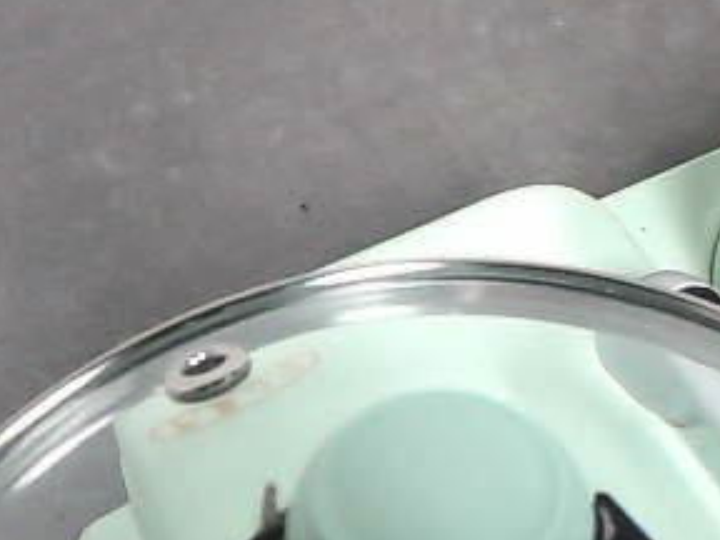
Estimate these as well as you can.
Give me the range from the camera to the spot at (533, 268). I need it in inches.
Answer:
About 7.5 in from the camera.
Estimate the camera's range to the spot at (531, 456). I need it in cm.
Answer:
The depth is 11.0 cm.
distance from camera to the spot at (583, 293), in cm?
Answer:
About 18.7 cm from the camera.
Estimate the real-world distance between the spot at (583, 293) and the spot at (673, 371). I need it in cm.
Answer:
Straight line: 1.9 cm.
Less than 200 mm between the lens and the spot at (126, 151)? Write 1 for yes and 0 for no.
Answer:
0
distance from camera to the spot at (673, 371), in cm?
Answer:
The depth is 18.1 cm.
